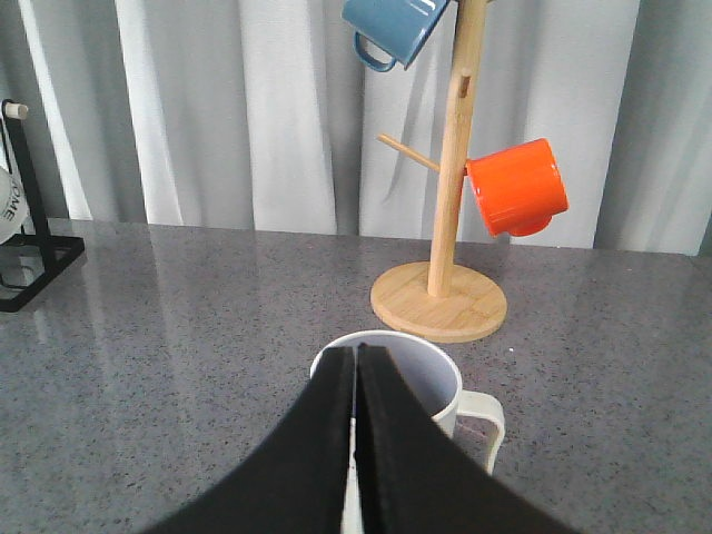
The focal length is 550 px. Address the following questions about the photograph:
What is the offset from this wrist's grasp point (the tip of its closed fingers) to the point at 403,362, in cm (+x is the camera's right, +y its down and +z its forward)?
(2.8, 3.5, 22.2)

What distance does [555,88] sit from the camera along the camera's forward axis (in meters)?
0.57

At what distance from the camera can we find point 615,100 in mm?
560

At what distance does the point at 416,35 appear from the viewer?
1.326 feet

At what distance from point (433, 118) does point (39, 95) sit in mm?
465

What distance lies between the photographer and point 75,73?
2.064 ft

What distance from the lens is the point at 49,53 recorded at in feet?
1.97

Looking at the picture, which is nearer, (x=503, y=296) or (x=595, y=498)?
(x=595, y=498)

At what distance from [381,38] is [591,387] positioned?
1.052 feet

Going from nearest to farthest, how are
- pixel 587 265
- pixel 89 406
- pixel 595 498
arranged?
pixel 595 498
pixel 89 406
pixel 587 265

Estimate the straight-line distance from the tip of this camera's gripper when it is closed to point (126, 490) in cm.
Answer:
29.7

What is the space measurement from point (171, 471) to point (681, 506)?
32.4 cm

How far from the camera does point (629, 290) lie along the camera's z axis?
57.4cm

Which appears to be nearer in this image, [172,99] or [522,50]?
[522,50]

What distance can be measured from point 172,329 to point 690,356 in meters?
0.46

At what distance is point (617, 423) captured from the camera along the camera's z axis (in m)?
0.41

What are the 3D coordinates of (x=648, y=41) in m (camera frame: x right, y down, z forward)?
(0.299, -0.215, 0.560)

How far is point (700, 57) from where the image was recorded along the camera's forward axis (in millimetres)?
546

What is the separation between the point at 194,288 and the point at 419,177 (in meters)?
0.28

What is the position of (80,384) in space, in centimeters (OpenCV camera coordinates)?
(-21.3, 10.2, 43.2)

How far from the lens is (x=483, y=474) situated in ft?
0.22

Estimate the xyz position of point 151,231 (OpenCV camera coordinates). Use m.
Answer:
(-0.246, -0.027, 0.676)

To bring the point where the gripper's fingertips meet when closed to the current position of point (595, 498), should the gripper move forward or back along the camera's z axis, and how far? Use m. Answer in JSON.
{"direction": "forward", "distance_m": 0.232}

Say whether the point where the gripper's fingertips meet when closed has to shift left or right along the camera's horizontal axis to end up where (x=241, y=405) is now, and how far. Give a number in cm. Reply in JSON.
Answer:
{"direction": "left", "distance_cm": 8.6}

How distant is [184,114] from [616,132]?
490 mm

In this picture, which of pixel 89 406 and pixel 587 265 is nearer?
pixel 89 406

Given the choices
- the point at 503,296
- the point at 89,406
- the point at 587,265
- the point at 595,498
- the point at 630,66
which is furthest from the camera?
the point at 587,265
